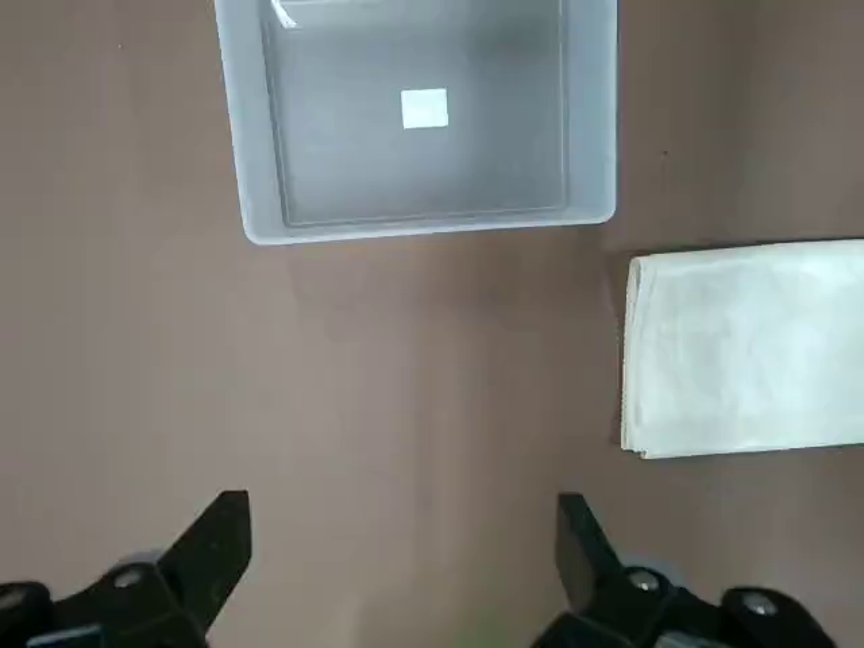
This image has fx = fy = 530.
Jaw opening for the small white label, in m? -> 0.047
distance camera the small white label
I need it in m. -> 0.529
